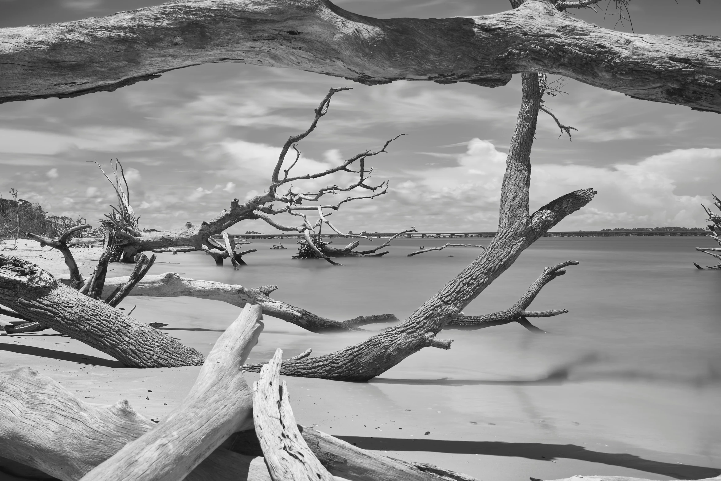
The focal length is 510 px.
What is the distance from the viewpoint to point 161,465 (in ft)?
6.89

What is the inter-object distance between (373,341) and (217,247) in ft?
29.2

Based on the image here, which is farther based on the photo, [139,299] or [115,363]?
[139,299]

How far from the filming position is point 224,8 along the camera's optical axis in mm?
2320

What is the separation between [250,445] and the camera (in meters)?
2.61

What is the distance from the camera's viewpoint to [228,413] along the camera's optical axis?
2449 mm

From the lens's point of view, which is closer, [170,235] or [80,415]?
[80,415]

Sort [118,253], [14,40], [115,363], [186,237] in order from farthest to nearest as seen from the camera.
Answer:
[118,253] > [186,237] > [115,363] > [14,40]

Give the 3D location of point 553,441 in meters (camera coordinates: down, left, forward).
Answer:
(1.56, -1.49, 3.93)

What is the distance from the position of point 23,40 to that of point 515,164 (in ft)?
15.2

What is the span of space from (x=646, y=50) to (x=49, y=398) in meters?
3.37

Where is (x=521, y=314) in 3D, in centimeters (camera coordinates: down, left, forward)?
(126, -274, 864)

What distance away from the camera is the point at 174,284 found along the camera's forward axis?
8.23m

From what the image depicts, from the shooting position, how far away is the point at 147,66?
2.43 metres

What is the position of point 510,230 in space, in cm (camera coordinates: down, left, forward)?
(-10, -158, 534)

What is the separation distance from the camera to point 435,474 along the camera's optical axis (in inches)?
97.7

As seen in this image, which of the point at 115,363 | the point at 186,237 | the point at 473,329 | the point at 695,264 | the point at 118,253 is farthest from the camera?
the point at 695,264

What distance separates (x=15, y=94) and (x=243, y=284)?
56.8ft

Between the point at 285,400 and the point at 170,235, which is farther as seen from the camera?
the point at 170,235

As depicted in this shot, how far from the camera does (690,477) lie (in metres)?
3.45

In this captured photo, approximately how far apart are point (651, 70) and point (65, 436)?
10.6 ft

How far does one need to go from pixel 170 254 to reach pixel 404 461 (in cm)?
4015

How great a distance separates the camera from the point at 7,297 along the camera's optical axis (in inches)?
196
